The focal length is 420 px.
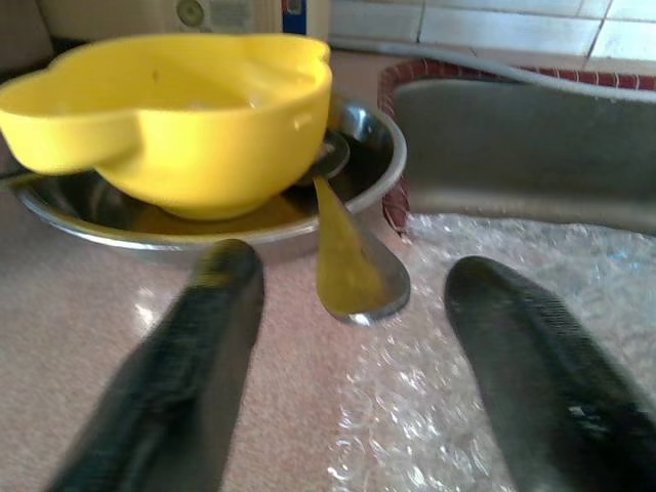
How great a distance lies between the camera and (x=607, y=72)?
400mm

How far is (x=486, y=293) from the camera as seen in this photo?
3.36 inches

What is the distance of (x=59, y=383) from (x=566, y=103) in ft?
1.455

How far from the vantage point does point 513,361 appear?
0.235 feet

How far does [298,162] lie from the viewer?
0.526 ft

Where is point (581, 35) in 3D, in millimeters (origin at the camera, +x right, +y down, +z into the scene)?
(271, -226, 438)

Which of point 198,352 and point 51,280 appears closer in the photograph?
point 198,352

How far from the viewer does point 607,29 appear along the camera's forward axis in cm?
43.4

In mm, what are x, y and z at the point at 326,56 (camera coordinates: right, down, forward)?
(-1, -91, 197)

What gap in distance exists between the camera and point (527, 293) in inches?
3.08

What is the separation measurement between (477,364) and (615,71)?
46.2cm

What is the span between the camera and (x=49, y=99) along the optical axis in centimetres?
14.3

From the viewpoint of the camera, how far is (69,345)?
0.426 ft

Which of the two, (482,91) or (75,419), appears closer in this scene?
(75,419)

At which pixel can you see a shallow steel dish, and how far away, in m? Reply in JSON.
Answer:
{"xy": [62, 210], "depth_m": 0.146}

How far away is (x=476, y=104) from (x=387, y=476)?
15.17 inches

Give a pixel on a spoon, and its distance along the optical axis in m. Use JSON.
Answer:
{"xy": [353, 271], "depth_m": 0.095}

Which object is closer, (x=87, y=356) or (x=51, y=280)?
(x=87, y=356)

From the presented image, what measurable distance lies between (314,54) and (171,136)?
0.101m
